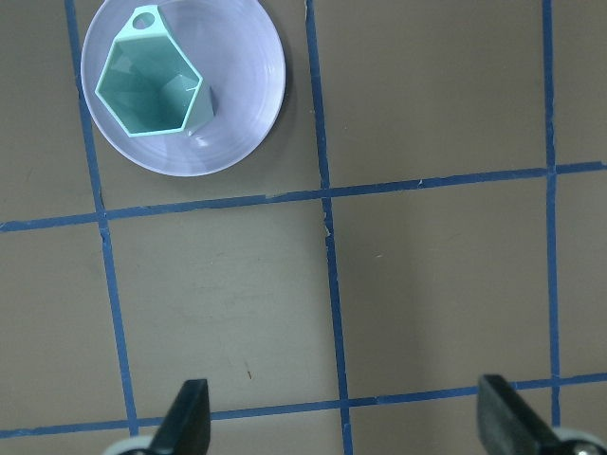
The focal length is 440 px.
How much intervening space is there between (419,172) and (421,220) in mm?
51

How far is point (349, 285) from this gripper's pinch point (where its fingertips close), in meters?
0.326

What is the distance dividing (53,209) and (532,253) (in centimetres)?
52.3

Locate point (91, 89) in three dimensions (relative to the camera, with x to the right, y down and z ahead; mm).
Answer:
(-218, -139, 443)

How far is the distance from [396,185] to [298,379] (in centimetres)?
24.4

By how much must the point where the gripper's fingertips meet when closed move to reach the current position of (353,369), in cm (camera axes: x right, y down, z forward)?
(4.0, 10.3, 33.6)

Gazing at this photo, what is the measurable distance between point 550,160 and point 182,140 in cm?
39.2

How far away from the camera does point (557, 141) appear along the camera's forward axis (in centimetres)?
46.7

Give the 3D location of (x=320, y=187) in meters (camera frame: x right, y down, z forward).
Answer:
(0.013, -0.042, 0.472)

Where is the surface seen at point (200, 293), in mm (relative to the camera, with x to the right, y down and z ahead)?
(-118, 74, 485)

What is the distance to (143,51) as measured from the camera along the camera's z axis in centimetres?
38.1

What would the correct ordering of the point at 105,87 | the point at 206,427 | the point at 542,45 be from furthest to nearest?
the point at 542,45
the point at 105,87
the point at 206,427

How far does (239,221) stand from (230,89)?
0.138m

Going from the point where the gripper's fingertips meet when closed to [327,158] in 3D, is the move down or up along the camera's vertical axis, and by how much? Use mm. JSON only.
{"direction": "up", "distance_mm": 131}

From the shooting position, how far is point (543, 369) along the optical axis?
0.499 m

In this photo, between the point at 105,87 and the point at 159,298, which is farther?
the point at 159,298

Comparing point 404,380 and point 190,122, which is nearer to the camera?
point 190,122

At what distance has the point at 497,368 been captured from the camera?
498mm

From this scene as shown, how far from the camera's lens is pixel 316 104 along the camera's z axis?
461mm

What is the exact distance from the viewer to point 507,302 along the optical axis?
488mm

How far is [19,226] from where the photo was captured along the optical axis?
1.556ft

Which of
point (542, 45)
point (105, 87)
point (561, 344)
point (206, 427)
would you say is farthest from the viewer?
point (561, 344)

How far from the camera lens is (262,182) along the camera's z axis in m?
0.471

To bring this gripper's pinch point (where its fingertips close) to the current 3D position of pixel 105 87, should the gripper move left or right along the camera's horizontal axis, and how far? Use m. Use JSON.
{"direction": "left", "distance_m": 0.180}

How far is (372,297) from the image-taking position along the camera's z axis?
1.595 ft

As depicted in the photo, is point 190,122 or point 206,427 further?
point 190,122

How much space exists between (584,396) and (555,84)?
35.2cm
